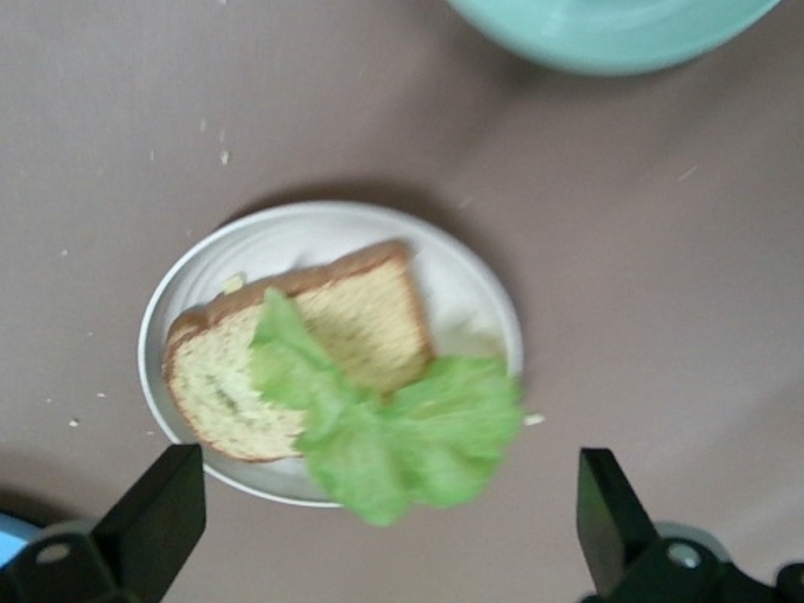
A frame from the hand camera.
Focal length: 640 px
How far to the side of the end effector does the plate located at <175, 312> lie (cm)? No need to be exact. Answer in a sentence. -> Compared with the fingertips, the plate located at <175, 312> sits off to the side by 12 cm left.
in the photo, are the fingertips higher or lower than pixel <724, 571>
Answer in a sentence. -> In the photo, the fingertips appear higher than pixel <724, 571>.
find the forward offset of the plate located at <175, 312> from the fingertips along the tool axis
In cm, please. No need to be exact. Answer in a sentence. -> The remaining forward travel before the fingers are even with the plate located at <175, 312> is 17 cm.
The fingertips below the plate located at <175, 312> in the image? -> Yes.
